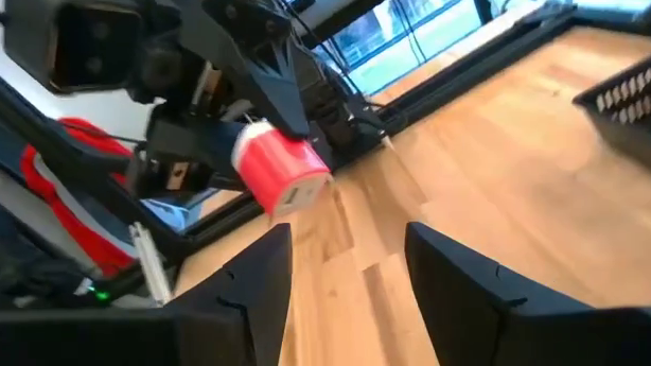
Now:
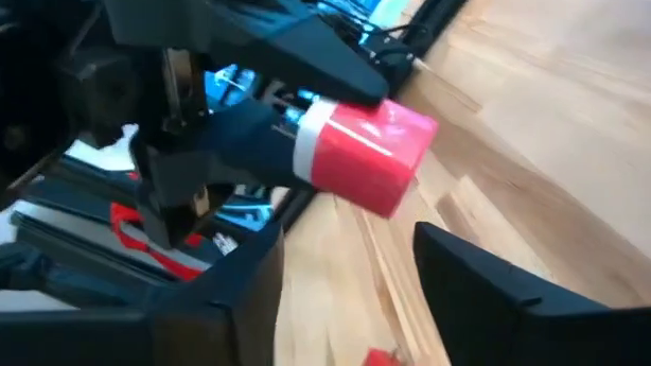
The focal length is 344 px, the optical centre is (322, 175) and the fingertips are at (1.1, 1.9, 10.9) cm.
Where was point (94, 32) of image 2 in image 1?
[172, 36]
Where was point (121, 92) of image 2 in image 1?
[165, 73]
